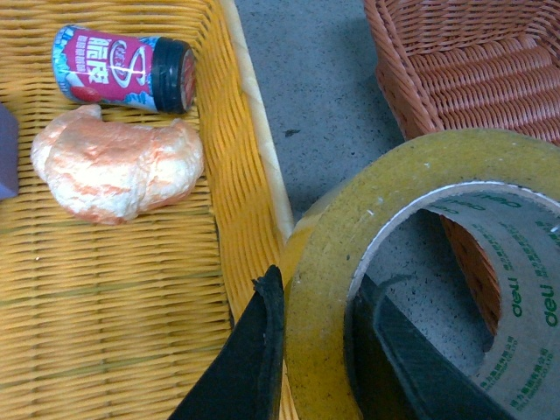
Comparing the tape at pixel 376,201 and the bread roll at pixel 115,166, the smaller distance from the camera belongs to the tape.
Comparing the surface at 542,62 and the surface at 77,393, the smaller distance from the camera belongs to the surface at 77,393.
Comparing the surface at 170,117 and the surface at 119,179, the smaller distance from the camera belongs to the surface at 119,179.
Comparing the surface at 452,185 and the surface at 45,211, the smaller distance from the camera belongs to the surface at 452,185.
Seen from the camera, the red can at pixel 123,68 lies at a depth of 21.2 centimetres.
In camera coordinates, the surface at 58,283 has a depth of 20.9 centimetres.
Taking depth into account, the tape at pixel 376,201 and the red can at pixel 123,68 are 19.5 centimetres apart.
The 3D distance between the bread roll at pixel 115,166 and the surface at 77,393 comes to 12.6 centimetres.
